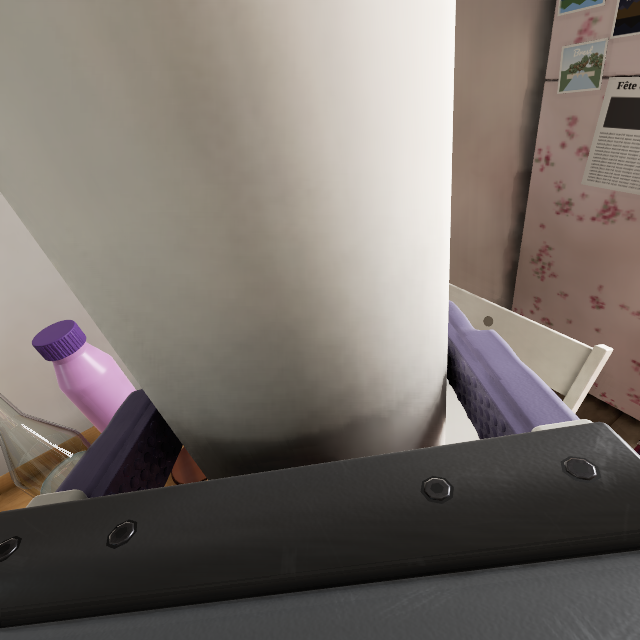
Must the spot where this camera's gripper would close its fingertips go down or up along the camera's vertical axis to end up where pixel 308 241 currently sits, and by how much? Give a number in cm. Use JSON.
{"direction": "up", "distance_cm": 2.1}

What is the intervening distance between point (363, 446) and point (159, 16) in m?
0.077

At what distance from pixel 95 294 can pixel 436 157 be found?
2.35 inches

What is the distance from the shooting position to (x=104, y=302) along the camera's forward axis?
0.059 meters

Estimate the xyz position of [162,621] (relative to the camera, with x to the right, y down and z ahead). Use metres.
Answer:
(-0.020, 0.038, 0.046)

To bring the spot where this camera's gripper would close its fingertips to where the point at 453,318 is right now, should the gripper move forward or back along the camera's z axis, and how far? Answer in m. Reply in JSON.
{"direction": "back", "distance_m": 0.026}

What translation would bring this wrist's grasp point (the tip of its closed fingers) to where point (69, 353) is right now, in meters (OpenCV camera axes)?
(-0.361, 0.039, 0.382)

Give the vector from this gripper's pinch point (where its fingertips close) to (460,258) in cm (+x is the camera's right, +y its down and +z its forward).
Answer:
(49.8, -22.7, 114.3)

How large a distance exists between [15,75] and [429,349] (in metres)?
0.079

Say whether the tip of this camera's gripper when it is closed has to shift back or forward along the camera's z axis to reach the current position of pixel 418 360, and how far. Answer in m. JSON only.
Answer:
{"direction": "back", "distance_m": 0.073}

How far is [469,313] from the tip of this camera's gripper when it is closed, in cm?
78.5

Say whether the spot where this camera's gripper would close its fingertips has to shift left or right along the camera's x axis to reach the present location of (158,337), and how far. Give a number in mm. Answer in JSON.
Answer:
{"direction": "left", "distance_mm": 23}

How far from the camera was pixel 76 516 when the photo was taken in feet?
0.211

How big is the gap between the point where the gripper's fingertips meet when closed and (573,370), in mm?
717

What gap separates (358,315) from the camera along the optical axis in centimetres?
6.1

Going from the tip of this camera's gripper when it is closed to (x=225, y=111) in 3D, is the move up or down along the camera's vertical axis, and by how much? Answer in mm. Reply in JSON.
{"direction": "up", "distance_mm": 32}

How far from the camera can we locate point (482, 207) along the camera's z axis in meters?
1.239

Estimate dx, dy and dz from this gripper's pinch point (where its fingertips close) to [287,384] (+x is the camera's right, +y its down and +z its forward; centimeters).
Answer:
(-0.3, 0.1, -8.8)

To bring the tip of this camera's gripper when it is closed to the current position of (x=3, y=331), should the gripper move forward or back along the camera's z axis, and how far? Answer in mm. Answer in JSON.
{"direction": "forward", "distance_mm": 510}

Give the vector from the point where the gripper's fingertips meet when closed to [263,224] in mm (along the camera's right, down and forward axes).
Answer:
(-4, -22, -105)
